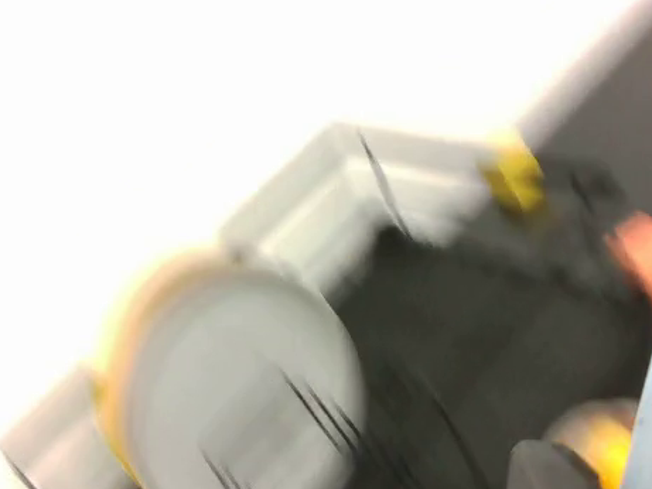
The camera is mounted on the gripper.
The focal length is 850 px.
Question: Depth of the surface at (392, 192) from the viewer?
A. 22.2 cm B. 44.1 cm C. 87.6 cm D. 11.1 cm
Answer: C. 87.6 cm

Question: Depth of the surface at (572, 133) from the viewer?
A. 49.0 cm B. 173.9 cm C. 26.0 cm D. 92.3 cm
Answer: D. 92.3 cm

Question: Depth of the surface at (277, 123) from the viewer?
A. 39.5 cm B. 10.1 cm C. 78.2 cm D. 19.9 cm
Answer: C. 78.2 cm

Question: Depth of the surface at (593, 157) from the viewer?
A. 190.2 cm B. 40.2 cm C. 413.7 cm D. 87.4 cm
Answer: D. 87.4 cm

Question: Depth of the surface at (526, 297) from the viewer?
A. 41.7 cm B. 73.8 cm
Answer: B. 73.8 cm

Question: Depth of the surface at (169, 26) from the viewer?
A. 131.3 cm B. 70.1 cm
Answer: B. 70.1 cm

